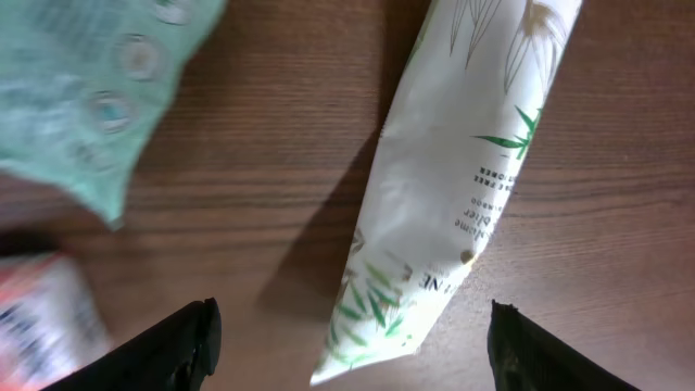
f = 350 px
### If this photo were flipped top-to-bottom, on which side of centre would the white packet @ 481,68 be: left or right?
(1) left
(2) right
2

### Which way, rightward or leftward in the camera's view, must the white packet @ 481,68 be slid to knock into the green packet @ 95,53?
(1) rightward
(2) leftward
2

### Sharing only one half of the picture, right or left, which half would mostly show the green packet @ 95,53?
(1) right
(2) left
2

